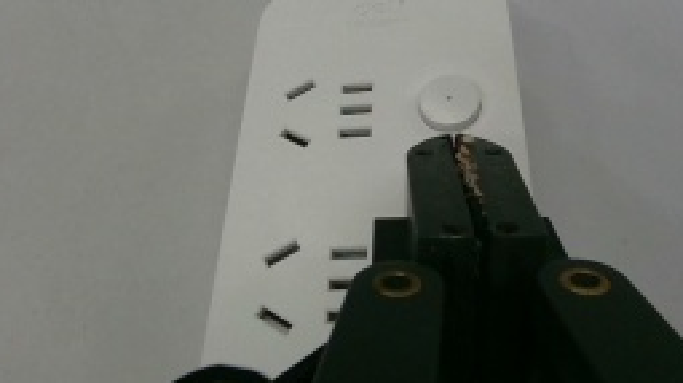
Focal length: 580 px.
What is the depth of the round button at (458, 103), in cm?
13.3
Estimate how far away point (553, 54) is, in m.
0.17
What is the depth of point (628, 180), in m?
0.15
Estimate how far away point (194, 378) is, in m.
0.06
